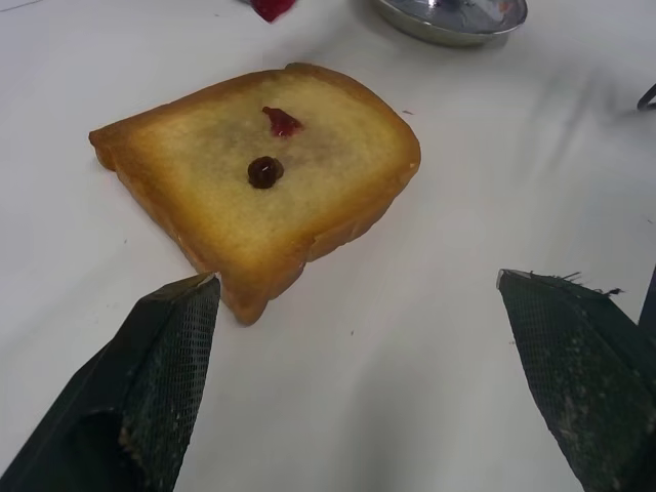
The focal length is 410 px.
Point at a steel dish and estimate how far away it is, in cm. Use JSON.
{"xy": [451, 15], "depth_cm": 33.3}
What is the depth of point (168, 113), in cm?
19.4
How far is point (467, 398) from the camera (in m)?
0.160
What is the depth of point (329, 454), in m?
0.141
